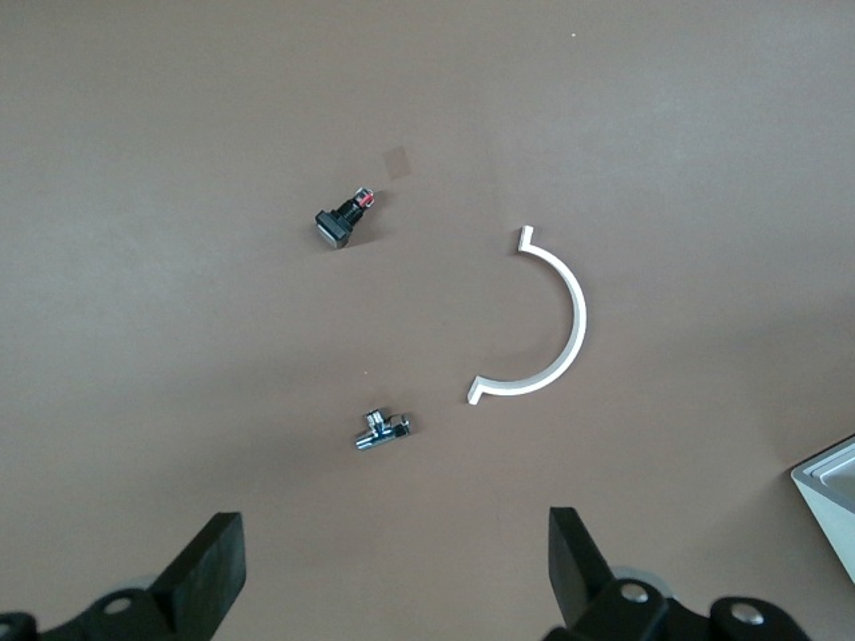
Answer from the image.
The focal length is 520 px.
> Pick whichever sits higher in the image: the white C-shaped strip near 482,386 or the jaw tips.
the white C-shaped strip near 482,386
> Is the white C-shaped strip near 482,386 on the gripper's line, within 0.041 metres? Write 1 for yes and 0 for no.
0
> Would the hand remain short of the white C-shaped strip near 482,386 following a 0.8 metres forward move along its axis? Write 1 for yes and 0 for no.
0
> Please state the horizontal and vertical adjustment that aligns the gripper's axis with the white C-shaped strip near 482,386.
0.064 metres right, then 0.036 metres down
